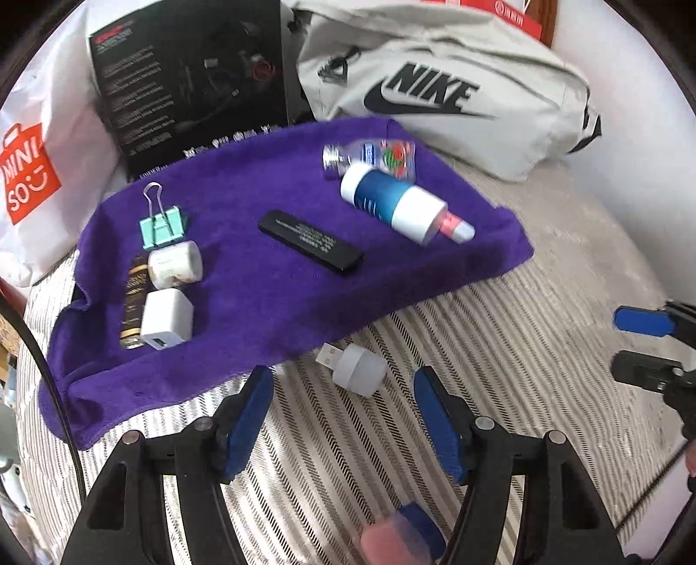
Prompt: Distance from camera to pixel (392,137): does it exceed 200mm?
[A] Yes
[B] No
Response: [A] Yes

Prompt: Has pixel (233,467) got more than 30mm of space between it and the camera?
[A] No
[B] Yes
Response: [B] Yes

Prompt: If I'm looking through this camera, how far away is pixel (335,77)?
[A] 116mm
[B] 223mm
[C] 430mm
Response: [B] 223mm

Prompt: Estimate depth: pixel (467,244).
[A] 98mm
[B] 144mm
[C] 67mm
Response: [B] 144mm

